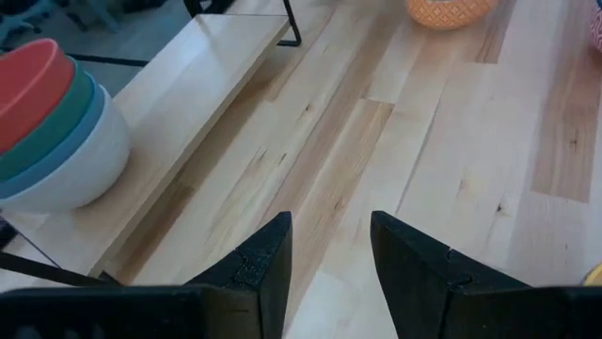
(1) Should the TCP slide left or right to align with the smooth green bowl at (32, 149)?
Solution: left
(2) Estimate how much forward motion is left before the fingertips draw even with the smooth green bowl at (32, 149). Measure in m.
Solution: Roughly 0.134 m ahead of the tips.
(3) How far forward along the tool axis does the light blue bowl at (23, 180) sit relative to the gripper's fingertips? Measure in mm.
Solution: 132 mm ahead.
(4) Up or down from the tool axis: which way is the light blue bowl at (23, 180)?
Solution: You'd move down.
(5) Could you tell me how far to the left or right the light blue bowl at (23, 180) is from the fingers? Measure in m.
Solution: It comes to 0.239 m to the left.
